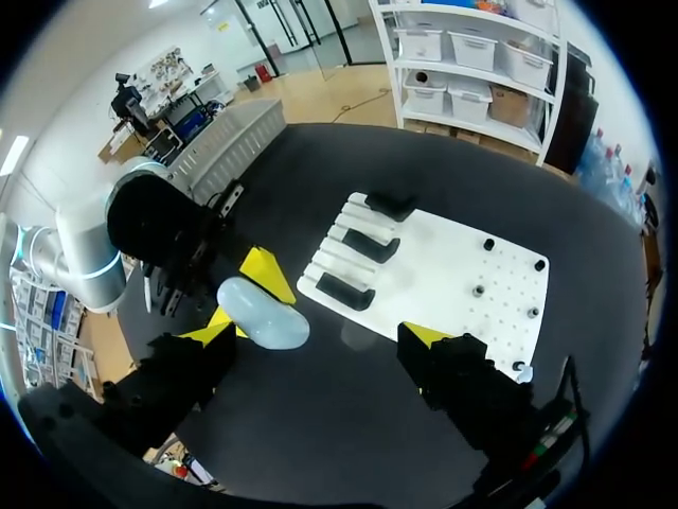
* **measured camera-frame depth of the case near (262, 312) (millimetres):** 113
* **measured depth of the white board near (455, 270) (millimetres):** 218
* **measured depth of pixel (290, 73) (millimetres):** 3144
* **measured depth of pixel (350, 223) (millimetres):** 289
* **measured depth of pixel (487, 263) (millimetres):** 207
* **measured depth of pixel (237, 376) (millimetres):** 240
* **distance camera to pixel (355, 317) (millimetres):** 233
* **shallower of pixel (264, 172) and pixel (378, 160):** pixel (378, 160)
